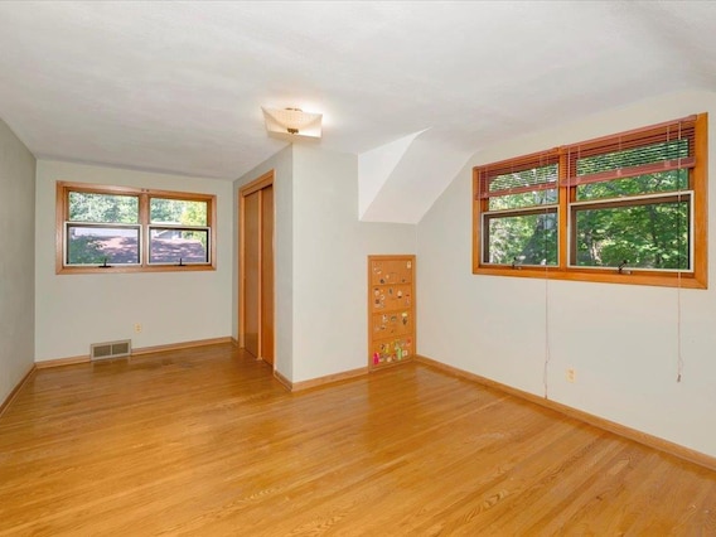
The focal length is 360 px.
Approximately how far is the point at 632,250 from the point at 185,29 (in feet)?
10.5

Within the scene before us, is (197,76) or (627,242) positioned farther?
(627,242)

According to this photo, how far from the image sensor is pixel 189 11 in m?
1.57

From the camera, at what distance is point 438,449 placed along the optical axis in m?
2.48

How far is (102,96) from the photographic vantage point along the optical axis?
8.07 ft

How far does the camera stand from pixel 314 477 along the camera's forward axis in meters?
2.18

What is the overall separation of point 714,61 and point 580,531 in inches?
93.8

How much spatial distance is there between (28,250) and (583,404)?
5.52 metres

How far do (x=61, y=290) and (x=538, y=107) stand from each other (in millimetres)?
5274

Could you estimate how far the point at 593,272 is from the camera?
288 centimetres

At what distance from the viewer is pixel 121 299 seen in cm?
463

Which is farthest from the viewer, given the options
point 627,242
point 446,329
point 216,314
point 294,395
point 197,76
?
point 216,314

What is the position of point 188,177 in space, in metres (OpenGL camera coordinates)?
(-2.31, 1.24, -4.98)

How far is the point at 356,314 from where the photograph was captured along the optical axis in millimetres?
3993

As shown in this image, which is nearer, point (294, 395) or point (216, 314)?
point (294, 395)

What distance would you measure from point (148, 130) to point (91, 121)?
392 millimetres

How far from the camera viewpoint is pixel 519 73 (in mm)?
2100

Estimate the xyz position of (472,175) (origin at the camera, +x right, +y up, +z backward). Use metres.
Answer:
(1.20, 0.97, -3.78)

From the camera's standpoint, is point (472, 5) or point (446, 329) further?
point (446, 329)

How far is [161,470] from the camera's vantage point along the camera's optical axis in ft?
7.41

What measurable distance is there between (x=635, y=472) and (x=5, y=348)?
4.83 m

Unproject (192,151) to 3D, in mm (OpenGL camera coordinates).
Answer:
(-1714, 1206, -3784)

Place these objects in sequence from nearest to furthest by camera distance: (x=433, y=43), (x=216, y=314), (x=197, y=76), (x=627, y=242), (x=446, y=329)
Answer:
(x=433, y=43), (x=197, y=76), (x=627, y=242), (x=446, y=329), (x=216, y=314)
